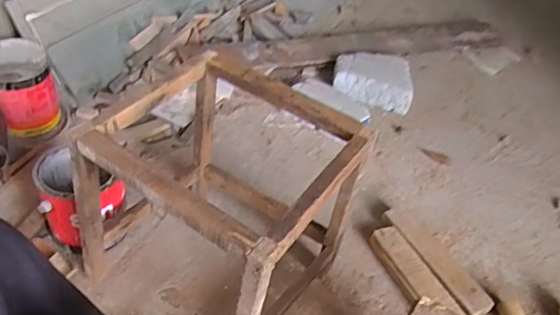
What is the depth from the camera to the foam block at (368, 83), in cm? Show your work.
Edge pixels: (332, 84), (412, 84)
True size across the view ≈ 21.8 cm
Apparent size = 412 − 332 = 80 px
Focal length ≈ 490 px
Depth = focal length × true size / apparent size = 490 × 21.8 / 80 = 133.5 cm
